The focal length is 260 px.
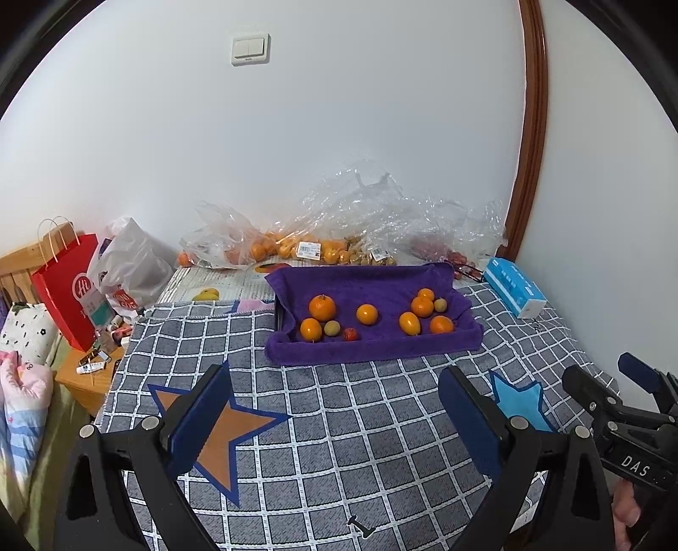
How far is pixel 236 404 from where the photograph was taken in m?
0.29

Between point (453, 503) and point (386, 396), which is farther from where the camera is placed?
point (386, 396)

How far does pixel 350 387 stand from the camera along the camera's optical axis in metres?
0.33

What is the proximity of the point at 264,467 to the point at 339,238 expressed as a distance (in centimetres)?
50.0

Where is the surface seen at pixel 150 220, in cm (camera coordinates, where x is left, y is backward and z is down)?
(50.9, -56.6, -20.4)

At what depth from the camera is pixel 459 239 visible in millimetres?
638

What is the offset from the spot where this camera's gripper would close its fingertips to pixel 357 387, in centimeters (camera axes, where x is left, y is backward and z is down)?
(-3.0, -19.8, 8.9)

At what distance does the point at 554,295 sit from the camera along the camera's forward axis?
55.5 centimetres

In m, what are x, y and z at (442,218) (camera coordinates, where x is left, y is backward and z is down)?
(-0.213, -0.473, -0.150)

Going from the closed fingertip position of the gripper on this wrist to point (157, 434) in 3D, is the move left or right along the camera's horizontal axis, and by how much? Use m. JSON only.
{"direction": "left", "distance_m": 0.054}

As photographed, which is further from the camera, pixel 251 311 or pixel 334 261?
pixel 334 261

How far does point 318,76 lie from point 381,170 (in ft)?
0.94

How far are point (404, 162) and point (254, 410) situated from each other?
62.5cm

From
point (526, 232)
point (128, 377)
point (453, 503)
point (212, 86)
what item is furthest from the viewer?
point (526, 232)

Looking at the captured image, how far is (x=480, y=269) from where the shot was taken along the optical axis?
631 millimetres

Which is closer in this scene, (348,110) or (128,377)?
(128,377)

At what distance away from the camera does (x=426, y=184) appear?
0.62m

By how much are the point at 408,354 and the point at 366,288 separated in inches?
7.03

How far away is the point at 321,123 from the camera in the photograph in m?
0.51

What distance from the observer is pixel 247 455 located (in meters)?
0.23

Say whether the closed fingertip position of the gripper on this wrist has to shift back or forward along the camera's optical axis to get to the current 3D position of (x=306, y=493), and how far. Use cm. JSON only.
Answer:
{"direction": "forward", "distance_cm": 7.8}

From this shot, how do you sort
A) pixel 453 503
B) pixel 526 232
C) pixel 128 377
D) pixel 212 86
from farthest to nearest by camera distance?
1. pixel 526 232
2. pixel 212 86
3. pixel 128 377
4. pixel 453 503

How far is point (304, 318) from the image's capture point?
1.385ft

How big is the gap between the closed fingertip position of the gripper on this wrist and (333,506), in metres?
0.19

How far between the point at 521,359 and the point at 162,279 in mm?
818

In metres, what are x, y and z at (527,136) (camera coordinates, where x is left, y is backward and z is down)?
(-0.583, -0.518, -0.479)

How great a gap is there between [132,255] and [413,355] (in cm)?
63.4
